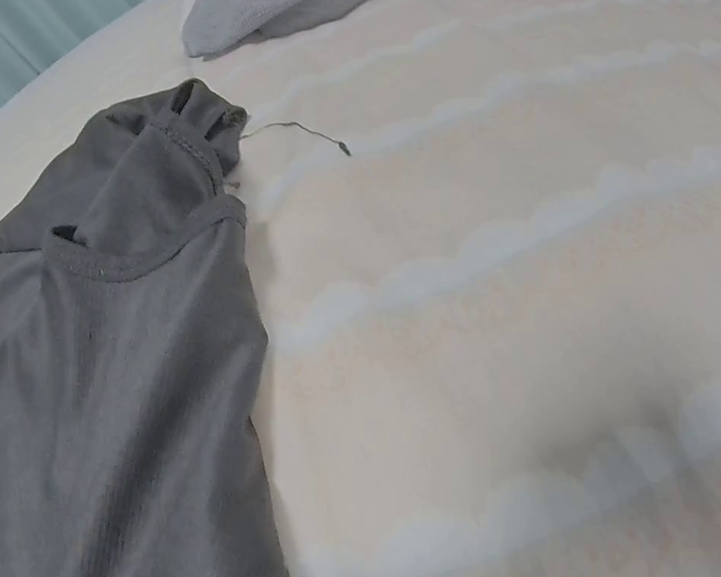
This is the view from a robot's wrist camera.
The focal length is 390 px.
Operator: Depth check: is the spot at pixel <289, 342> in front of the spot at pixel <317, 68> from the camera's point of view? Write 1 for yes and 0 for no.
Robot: 1
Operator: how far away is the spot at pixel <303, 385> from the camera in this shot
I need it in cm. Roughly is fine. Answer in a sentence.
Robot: The camera is 12 cm from the spot at pixel <303, 385>.
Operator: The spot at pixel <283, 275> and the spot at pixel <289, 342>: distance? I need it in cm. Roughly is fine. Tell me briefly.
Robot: Best guess: 3 cm.
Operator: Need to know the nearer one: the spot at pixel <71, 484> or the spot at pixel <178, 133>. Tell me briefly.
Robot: Going with the spot at pixel <71, 484>.
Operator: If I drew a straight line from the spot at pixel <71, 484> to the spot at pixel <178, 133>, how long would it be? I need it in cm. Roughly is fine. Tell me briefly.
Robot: Looks like 16 cm.
